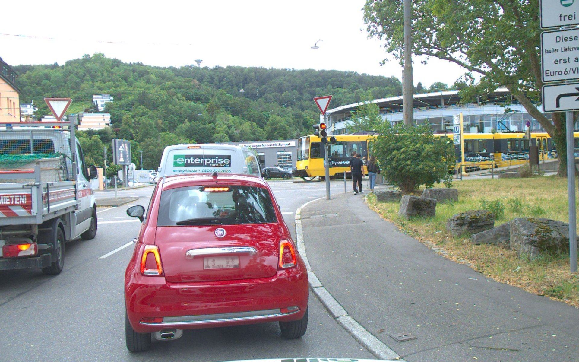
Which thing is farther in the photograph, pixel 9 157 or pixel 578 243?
pixel 9 157

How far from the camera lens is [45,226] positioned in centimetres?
720

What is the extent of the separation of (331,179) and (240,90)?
52.6 feet

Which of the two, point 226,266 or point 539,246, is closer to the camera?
point 226,266

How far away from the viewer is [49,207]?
21.4 feet

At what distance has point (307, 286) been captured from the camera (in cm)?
420

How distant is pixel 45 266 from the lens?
21.0 ft

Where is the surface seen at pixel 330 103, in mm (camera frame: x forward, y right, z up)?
(19377, 1463, 2822)

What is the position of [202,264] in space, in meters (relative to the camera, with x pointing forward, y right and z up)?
(3.99, -0.75, -0.67)

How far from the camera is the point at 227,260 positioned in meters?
4.08

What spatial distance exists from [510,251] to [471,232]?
132 cm

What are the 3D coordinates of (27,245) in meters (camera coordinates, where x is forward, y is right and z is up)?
(6.41, -3.51, -0.84)

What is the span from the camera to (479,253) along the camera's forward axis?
756 cm

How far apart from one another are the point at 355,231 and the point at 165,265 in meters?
6.75

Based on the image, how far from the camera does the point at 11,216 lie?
6071 mm

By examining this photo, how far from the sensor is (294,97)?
134 feet

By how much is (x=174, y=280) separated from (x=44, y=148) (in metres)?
5.99

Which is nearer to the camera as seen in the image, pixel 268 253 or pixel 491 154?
pixel 268 253

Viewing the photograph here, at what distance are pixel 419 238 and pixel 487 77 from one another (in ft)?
35.8

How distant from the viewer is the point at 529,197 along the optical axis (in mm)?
14782

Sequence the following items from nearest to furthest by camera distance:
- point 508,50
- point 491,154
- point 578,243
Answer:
point 508,50, point 578,243, point 491,154

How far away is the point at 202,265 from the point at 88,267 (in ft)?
16.0

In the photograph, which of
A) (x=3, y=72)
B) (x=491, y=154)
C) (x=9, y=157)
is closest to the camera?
(x=9, y=157)
